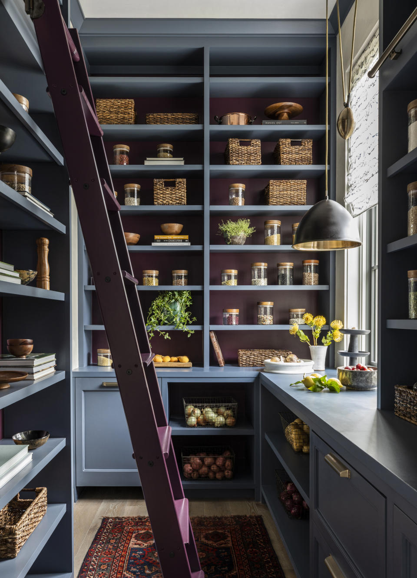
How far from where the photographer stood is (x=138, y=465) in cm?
142

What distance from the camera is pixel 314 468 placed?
1.78m

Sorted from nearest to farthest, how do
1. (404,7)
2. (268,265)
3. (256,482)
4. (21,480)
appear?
(21,480) → (404,7) → (256,482) → (268,265)

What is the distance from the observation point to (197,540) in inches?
97.3

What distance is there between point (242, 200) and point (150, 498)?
2.40 m

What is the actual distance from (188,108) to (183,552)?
3215 mm

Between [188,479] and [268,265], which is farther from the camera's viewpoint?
[268,265]

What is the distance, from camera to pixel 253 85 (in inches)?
133

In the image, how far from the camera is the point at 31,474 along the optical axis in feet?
5.15

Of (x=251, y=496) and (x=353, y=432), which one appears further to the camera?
(x=251, y=496)

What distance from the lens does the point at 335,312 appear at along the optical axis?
3.31 metres

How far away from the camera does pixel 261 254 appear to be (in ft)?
11.9

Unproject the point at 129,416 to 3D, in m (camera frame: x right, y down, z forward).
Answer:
(-0.25, 0.41, 1.42)

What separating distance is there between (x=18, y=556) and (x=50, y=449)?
393 mm

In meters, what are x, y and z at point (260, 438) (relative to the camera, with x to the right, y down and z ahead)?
(0.35, 1.00, 2.97)

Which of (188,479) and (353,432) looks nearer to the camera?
(353,432)

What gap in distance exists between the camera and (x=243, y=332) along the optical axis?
3615 mm

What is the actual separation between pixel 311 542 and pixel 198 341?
6.55 feet

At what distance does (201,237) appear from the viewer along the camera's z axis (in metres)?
3.61

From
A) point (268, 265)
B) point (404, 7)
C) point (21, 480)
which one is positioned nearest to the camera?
point (21, 480)

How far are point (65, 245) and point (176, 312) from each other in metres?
1.36

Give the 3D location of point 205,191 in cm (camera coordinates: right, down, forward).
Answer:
(-2, -73, 328)

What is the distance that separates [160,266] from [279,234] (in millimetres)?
989
